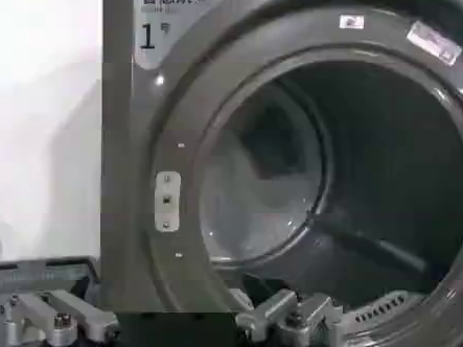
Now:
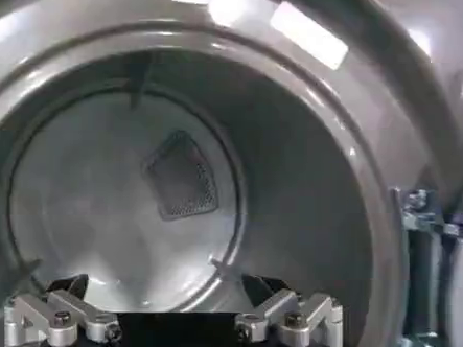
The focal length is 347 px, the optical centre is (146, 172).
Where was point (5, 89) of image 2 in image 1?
[237, 92]
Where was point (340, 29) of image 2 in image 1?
[461, 38]
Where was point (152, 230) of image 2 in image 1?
[247, 187]
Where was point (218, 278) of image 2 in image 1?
[307, 227]
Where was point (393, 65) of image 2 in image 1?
out of view
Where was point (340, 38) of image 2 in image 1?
[461, 43]
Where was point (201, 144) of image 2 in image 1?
[291, 113]
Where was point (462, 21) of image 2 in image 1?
out of view
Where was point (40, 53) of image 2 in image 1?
[259, 69]
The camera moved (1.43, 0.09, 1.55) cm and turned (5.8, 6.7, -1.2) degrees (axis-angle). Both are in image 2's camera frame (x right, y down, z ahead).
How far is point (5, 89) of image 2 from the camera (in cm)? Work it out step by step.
Same point in image 1: (237, 92)
Lens distortion: small
Corrected for the turn = (237, 92) rotated by (-5.8, -6.7, 1.2) degrees = (195, 131)
Shift in x = 195 - 5 = 190 px
Pixels from centre = 195 - 146 = 49 px
Depth = (focal length * move right - pixels from centre * move ahead) / shift = (347 * 1.43 - 49 * 1.55) / 190 = (496.21 - 75.95) / 190 = 420.26 / 190 = 2.2 cm
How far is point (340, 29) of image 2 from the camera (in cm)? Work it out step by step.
Same point in image 1: (461, 38)
Lens distortion: small
Corrected for the turn = (461, 38) rotated by (-5.8, -6.7, 1.2) degrees = (388, 92)
Shift in y = 92 - 29 = 63 px
Pixels from centre = 92 - 172 = -80 px
Depth = (focal length * move down - pixels from centre * move ahead) / shift = (347 * 0.09 - (-80) * 1.55) / 63 = (31.23 - (-124)) / 63 = 155.23 / 63 = 2.5 cm
